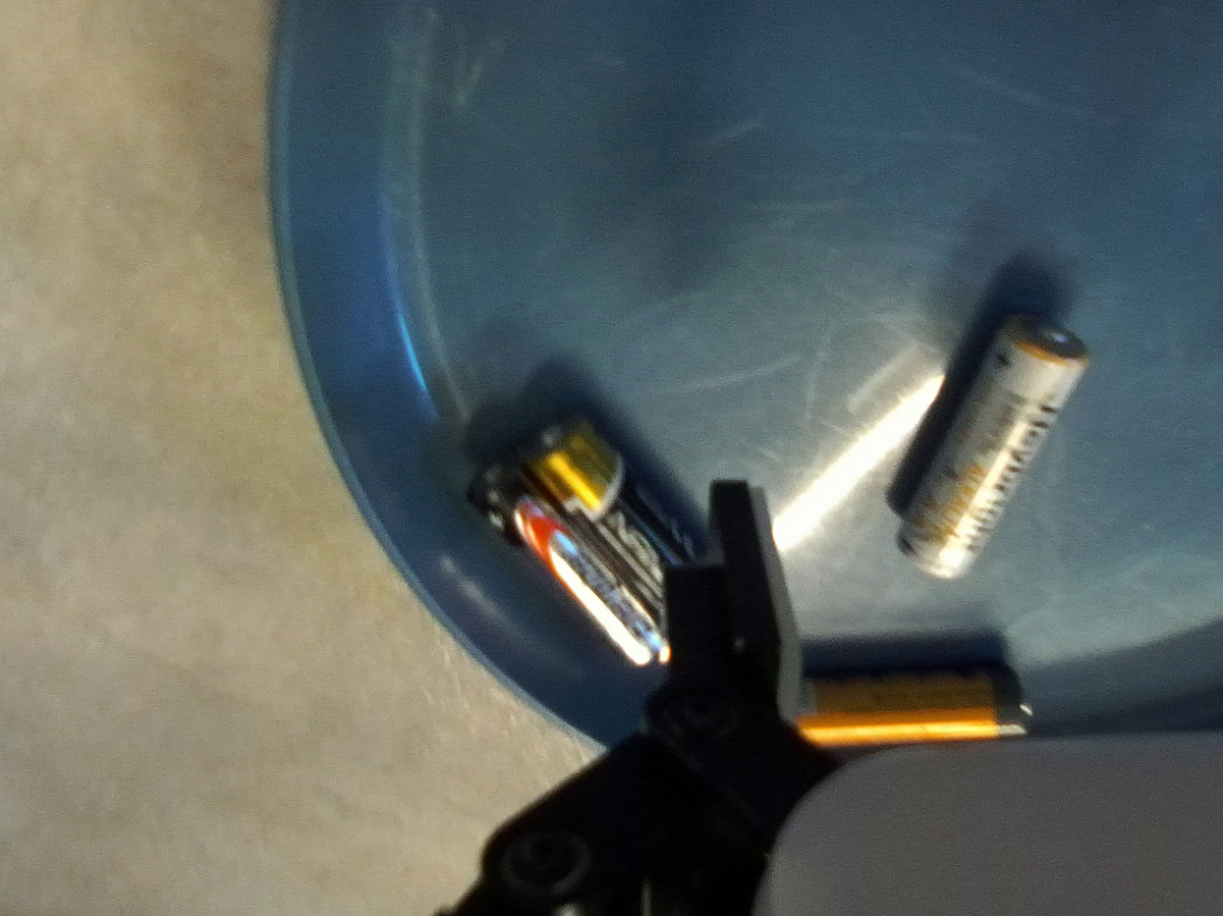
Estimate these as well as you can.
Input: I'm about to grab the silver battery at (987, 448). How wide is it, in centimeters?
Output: About 1.4 cm
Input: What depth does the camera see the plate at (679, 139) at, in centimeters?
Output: About 16.1 cm
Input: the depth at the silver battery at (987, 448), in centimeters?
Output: About 17.7 cm
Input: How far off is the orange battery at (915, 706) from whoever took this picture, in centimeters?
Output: About 21.5 cm
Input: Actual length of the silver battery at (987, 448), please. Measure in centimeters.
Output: About 4.9 cm
